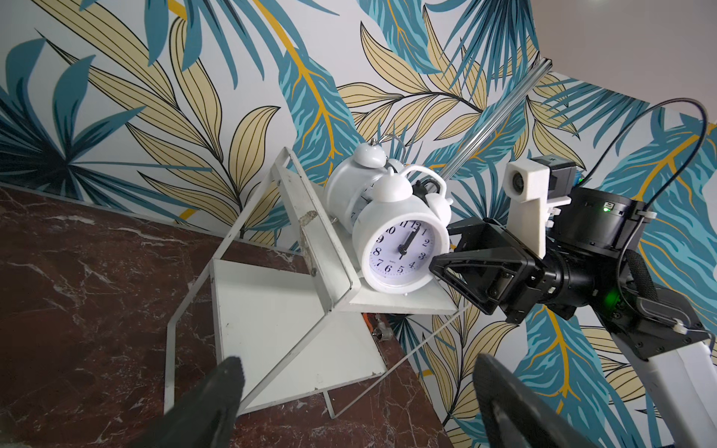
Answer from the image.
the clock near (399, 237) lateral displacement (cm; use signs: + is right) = +4
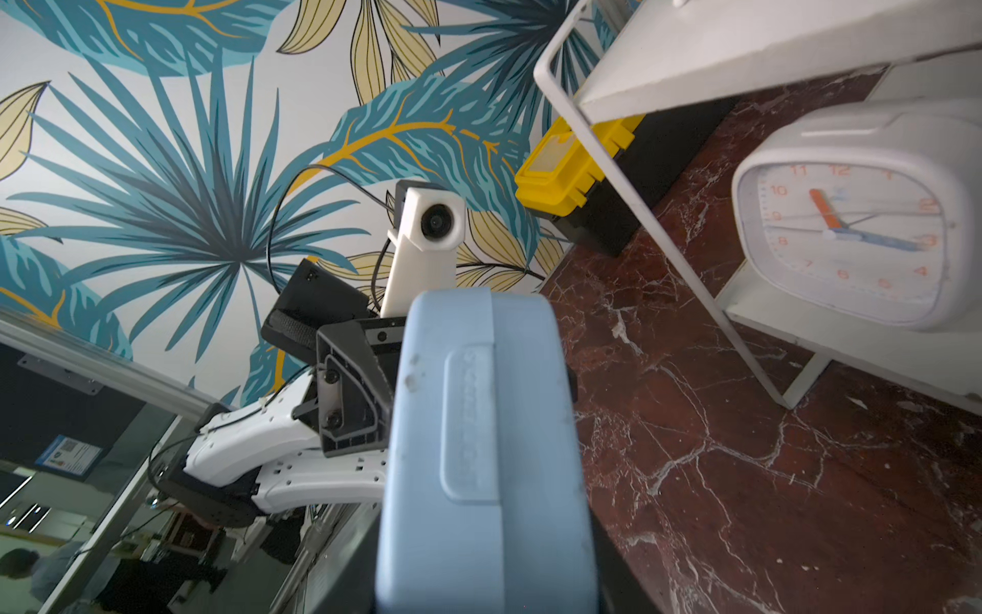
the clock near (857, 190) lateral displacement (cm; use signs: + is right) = +16
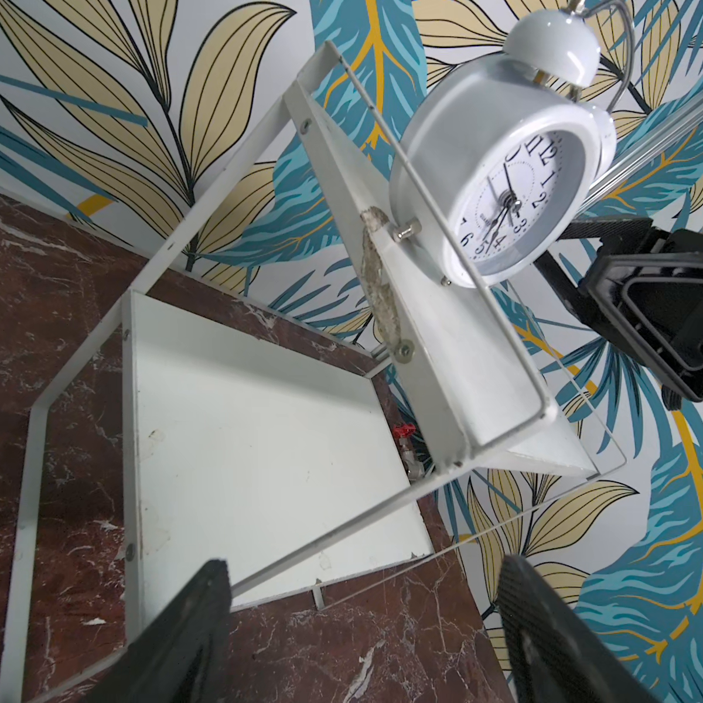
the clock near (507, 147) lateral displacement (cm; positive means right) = +6
